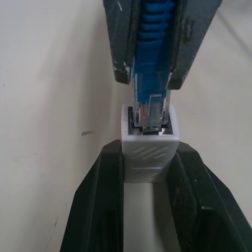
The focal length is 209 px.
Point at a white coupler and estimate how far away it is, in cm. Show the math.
Pixel: (150, 152)
Endpoints: (121, 144), (179, 143)
Span in pixels = √((179 − 121)² + (144 − 143)²) = 58 px
Physical span ≈ 2.0 cm
Depth = focal length × physical span / span in pixels = 209 × 2.0 / 58 = 7.2 cm
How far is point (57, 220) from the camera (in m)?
0.086
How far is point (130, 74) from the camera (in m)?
0.061
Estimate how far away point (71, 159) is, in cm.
10.4
